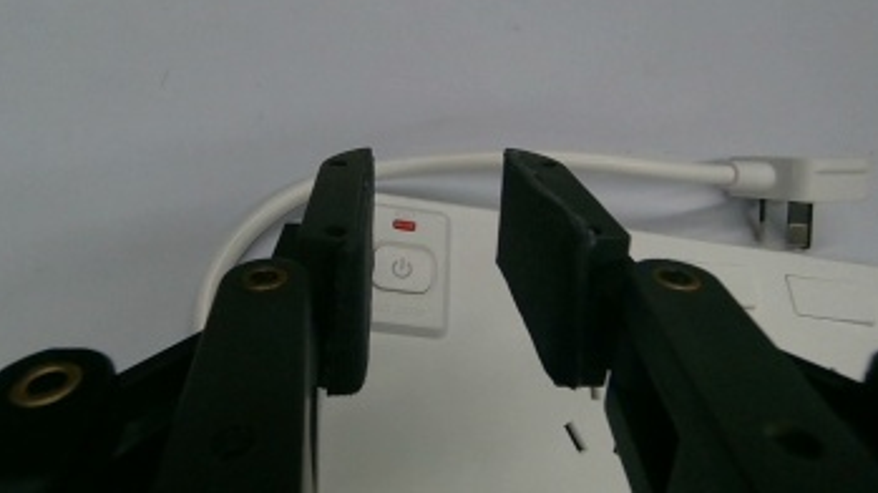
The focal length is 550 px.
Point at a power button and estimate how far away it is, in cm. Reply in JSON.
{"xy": [406, 270], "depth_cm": 15.8}
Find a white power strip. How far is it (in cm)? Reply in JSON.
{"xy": [456, 416], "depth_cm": 14.5}
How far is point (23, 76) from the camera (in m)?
0.19
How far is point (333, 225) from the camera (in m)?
0.09
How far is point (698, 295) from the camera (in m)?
0.07
